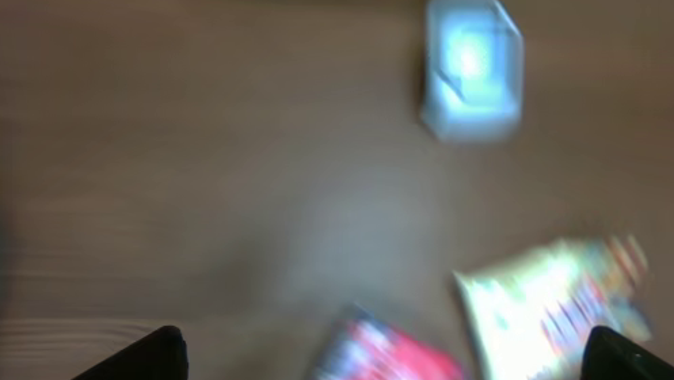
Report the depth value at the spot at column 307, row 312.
Close to 0.459 metres.

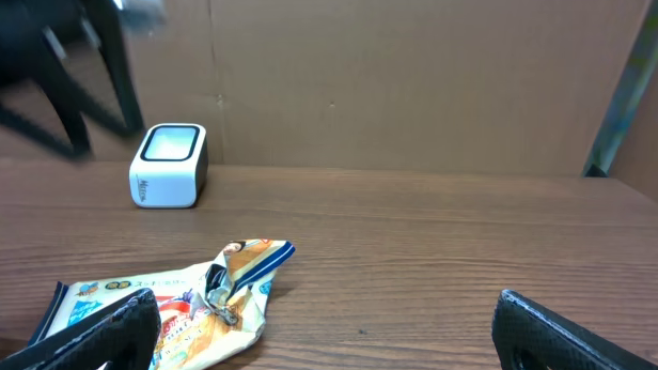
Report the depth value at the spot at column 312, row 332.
Close to 0.310 metres.

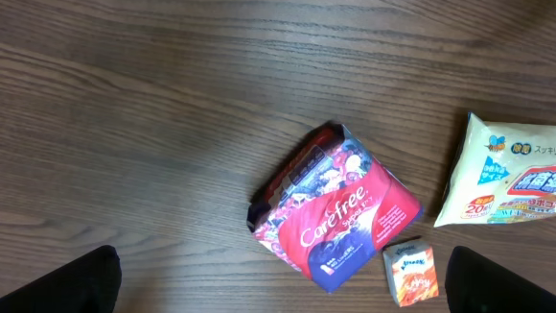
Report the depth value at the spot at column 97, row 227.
Close to 0.323 metres.

